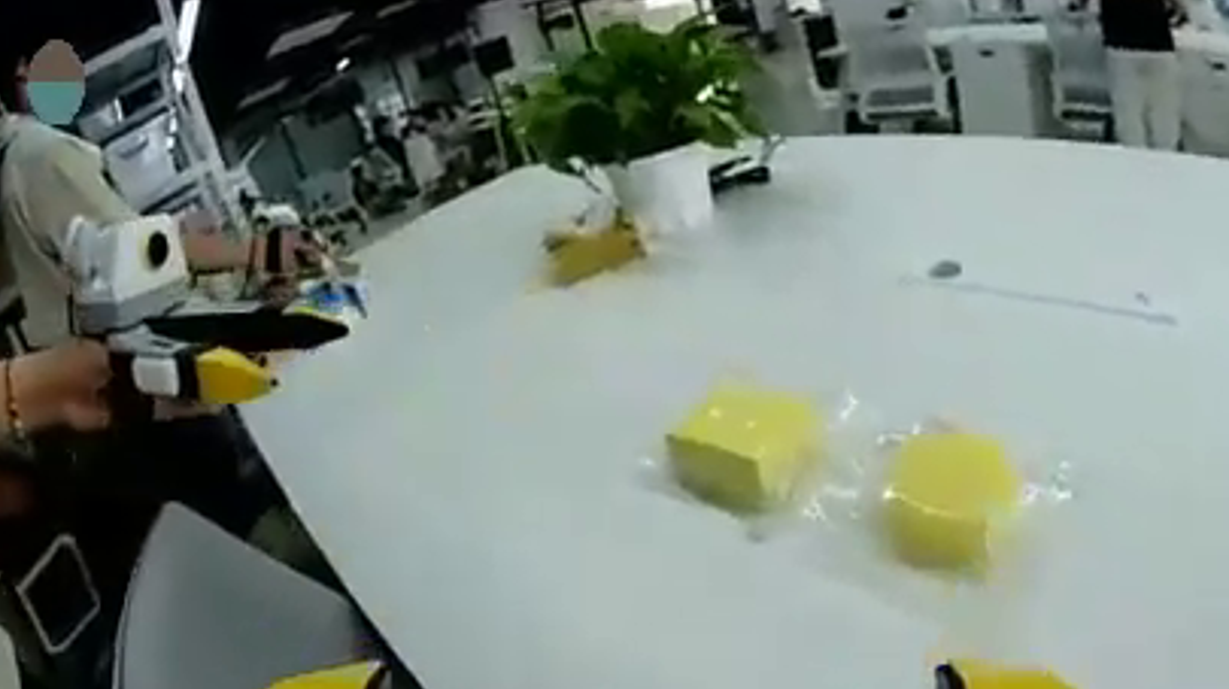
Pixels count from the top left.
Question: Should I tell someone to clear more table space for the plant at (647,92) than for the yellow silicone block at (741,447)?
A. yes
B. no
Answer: A

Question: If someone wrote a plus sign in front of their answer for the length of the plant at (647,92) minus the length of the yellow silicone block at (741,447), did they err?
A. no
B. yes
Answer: A

